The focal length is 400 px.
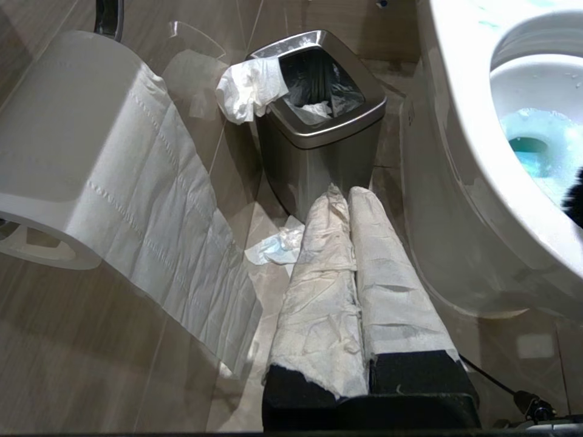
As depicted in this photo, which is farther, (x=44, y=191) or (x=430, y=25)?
(x=430, y=25)

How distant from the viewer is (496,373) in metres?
0.699

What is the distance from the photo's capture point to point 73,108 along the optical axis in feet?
0.606

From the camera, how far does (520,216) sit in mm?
362

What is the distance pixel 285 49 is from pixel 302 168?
215 mm

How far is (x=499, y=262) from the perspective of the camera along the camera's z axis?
1.464 feet

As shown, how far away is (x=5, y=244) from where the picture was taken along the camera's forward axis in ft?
0.605

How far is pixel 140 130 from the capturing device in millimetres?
208

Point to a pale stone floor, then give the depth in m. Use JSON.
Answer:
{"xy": [246, 403], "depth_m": 0.681}

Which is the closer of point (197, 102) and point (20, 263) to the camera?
point (20, 263)

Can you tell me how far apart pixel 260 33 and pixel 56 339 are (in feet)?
2.197

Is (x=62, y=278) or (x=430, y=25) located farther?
(x=430, y=25)

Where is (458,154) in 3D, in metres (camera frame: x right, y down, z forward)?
(0.187, -0.072, 0.434)

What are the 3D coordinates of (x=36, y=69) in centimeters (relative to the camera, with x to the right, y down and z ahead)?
(-12.5, -7.3, 19.8)

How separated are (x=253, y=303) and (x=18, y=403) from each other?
0.269m

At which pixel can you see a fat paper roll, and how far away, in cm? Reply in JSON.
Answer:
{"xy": [58, 152], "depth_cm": 17.4}

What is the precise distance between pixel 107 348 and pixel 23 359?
0.101 meters

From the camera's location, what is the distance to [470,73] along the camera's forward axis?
46.5cm

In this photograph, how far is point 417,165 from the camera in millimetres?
804
